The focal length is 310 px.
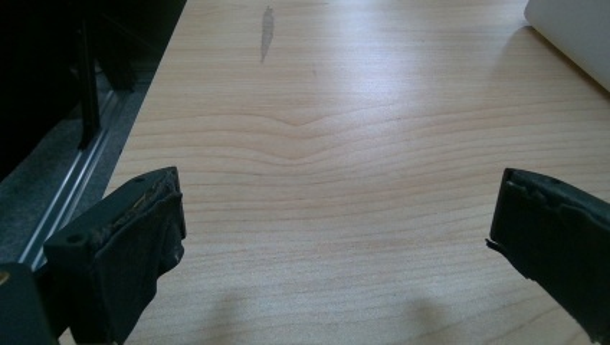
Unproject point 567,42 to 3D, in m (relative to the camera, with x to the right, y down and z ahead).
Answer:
(0.177, -0.088, 0.209)

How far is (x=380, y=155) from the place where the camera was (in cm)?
16.0

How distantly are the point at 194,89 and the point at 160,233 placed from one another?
0.464ft

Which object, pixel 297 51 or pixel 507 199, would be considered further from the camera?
pixel 297 51

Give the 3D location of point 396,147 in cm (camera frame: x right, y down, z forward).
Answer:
(4.8, -1.3, 16.4)

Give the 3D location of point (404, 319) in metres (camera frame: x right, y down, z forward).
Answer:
(0.035, 0.052, 0.109)

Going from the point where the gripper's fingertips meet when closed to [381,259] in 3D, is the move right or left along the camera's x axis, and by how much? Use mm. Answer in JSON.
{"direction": "right", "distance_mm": 21}

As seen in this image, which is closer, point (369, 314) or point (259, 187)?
point (369, 314)

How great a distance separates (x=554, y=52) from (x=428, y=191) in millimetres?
176

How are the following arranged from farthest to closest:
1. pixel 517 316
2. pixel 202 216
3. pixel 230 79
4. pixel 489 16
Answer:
pixel 489 16
pixel 230 79
pixel 202 216
pixel 517 316

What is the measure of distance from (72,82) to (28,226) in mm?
357

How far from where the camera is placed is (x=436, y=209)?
0.139 m

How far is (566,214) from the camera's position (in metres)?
0.067

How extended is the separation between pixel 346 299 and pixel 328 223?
32 millimetres

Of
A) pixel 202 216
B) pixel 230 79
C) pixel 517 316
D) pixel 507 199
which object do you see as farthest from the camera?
pixel 230 79

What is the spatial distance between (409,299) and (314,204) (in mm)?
54

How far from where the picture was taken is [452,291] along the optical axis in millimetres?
116

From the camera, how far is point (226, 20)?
0.844 feet

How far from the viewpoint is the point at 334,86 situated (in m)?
0.198

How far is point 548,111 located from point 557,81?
1.46 inches

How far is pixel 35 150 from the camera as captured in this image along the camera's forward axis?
0.727m

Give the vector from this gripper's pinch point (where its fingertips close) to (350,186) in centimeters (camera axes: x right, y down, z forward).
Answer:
(1.2, -0.1, 3.4)

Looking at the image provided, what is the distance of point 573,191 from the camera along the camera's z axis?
7.0 cm

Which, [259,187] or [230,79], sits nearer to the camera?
[259,187]

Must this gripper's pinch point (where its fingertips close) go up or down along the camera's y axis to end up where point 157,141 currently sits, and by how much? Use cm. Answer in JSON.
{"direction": "up", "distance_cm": 2.4}

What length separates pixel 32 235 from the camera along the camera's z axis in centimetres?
61.2

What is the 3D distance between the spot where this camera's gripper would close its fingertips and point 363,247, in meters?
0.030
